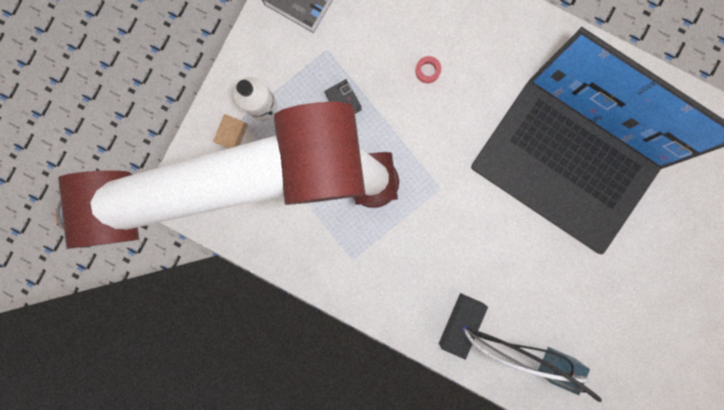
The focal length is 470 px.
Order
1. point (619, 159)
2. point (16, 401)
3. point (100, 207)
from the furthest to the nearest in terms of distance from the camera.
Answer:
1. point (619, 159)
2. point (16, 401)
3. point (100, 207)

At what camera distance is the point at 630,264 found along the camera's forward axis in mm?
1022

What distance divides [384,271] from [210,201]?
0.578 metres

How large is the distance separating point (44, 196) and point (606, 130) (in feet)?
6.726

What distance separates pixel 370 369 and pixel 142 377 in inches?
32.45

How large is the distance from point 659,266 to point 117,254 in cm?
187.5

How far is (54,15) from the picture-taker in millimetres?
1949

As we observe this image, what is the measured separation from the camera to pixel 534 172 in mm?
1018

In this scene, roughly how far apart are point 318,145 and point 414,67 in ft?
2.167

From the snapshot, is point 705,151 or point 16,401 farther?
point 705,151

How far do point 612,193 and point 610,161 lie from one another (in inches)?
2.75

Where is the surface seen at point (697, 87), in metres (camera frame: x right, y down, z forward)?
(0.730, -0.255, 1.025)

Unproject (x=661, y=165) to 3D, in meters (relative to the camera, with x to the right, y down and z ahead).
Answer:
(0.635, -0.084, 1.001)

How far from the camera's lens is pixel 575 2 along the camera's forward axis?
190.0 cm

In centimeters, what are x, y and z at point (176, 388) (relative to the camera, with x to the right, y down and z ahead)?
(-33.5, 33.1, 85.2)

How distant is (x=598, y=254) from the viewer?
1017 millimetres

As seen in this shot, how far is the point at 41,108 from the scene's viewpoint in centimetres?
194.3

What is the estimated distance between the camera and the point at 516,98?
102.3 centimetres

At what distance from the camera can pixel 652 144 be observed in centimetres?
96.2

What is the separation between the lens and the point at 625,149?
1.015 m

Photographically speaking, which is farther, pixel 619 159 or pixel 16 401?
pixel 619 159

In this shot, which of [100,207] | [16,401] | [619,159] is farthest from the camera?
[619,159]
